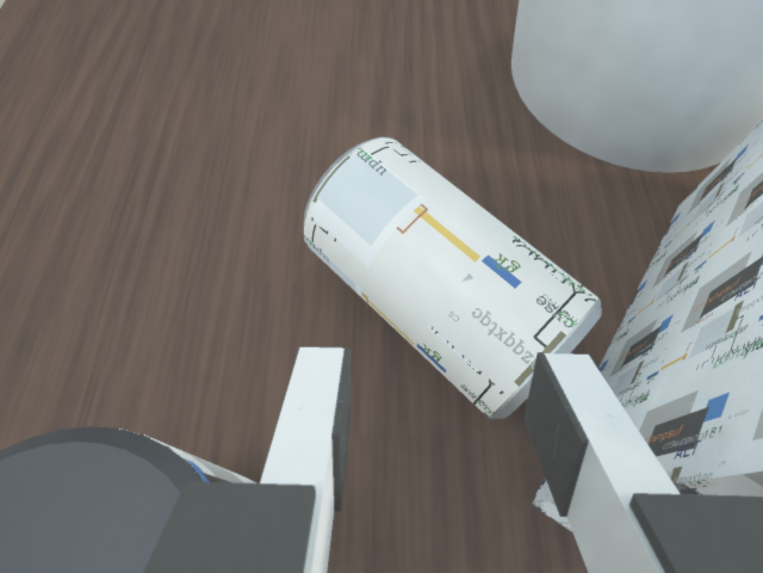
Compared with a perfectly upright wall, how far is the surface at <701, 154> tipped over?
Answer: 9°
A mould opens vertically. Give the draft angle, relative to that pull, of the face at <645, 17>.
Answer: 4°
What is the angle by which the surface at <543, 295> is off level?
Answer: 5°
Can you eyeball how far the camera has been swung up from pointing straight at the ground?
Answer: 27°
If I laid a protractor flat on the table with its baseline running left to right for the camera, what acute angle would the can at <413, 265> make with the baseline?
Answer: 45°
